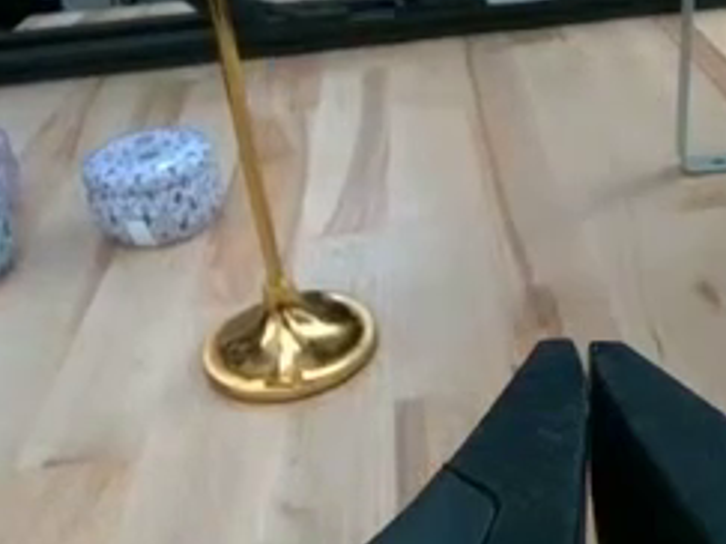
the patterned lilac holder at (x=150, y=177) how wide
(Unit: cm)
Somewhere near 6.0 cm.
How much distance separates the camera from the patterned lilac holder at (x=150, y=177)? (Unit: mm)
Looks like 441 mm.
